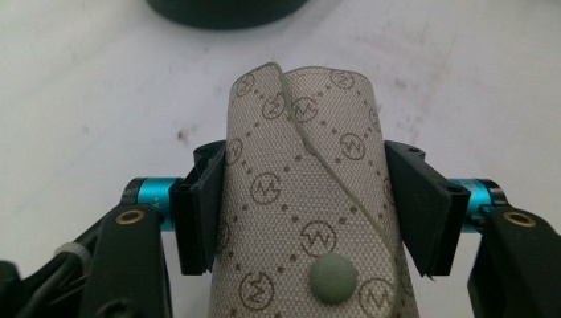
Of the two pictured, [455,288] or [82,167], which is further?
[82,167]

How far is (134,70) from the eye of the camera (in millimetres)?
196

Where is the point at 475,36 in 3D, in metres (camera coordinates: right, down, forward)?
(0.154, -0.097, 0.225)

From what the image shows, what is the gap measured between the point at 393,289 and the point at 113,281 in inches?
2.24

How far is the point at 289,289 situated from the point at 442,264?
4.0 centimetres

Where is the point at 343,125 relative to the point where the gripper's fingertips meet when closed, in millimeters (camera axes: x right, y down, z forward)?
(8, -17, -31)

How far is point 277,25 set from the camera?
22.5cm

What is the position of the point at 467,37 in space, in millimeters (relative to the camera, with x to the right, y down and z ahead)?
(147, -95, 224)

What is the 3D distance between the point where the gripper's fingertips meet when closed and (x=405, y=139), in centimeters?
8.9

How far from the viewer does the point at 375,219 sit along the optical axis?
0.07 meters

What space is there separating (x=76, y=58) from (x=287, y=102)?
0.20 m

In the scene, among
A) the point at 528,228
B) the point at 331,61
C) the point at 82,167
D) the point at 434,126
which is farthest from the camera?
the point at 331,61

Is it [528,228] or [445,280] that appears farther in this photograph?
[445,280]

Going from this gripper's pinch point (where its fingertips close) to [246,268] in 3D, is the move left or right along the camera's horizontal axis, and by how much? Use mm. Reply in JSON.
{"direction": "left", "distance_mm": 18}

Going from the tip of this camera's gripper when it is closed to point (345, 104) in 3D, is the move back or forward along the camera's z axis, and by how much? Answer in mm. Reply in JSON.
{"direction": "back", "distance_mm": 28}

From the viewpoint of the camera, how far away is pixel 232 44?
213mm

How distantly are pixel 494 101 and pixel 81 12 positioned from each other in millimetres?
314

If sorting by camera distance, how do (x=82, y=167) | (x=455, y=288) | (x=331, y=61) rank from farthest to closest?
(x=331, y=61) → (x=82, y=167) → (x=455, y=288)

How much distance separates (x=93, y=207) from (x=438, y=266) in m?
0.15

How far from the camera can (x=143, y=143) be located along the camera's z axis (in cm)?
16.6

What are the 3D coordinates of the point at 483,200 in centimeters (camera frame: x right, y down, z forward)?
(5.5, 1.1, 7.7)

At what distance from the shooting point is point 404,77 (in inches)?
7.84

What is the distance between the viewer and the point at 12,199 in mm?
146

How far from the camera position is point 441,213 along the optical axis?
0.07m

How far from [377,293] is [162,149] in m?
0.14

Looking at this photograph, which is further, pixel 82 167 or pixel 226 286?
pixel 82 167

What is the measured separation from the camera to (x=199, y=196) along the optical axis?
2.75 inches
